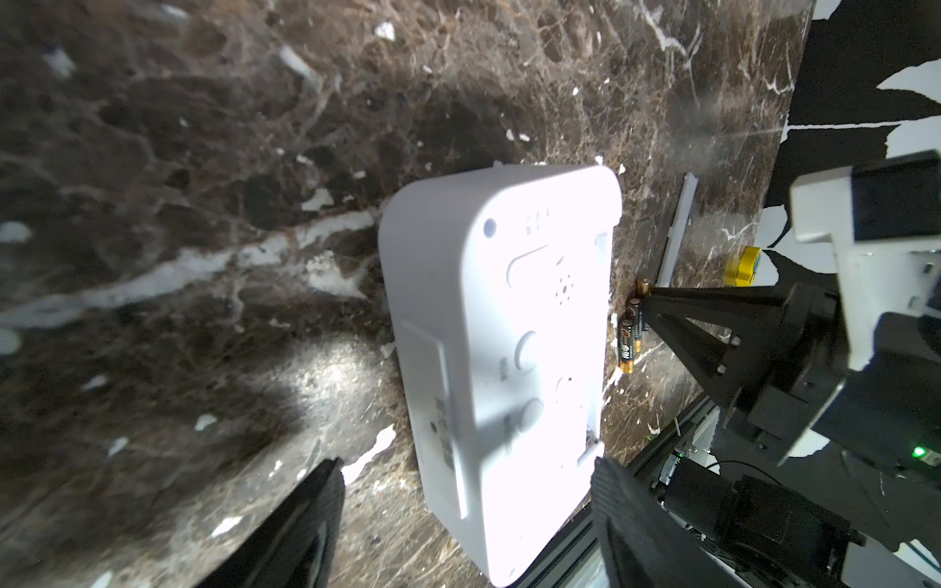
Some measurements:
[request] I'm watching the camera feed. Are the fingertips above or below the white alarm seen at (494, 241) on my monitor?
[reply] Below.
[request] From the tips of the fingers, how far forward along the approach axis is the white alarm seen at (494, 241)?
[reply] Approximately 0.012 m.
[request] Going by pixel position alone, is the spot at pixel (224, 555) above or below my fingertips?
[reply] Below.
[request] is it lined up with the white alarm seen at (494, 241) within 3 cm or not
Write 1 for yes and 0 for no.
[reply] 0
